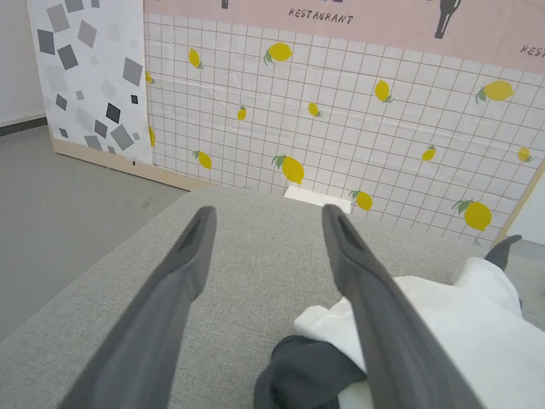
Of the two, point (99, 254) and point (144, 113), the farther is point (144, 113).
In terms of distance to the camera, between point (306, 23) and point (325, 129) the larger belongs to point (325, 129).
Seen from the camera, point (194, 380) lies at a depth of 20.5 centimetres.
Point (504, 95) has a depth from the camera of 72.5 centimetres.
